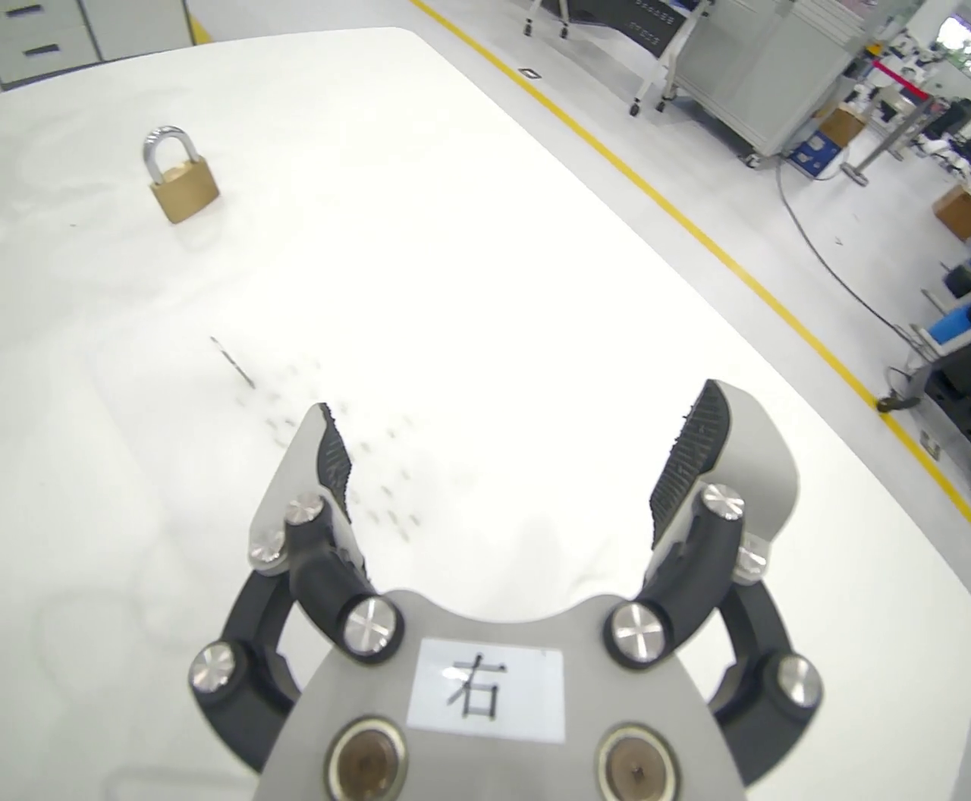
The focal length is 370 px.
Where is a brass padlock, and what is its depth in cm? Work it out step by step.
Position in the image: (182, 180)
Edge pixels: (153, 130), (198, 211)
Apparent size = sqrt((198 - 153)^2 + (211 - 130)^2) = 93 px
Real size ≈ 5.9 cm
Distance from the camera = focal length * real size / apparent size = 370 * 5.9 / 93 = 23.5 cm
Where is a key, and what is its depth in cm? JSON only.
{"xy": [234, 361], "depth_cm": 22.4}
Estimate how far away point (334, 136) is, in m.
0.343
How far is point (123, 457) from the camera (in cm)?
18.5
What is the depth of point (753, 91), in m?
2.268
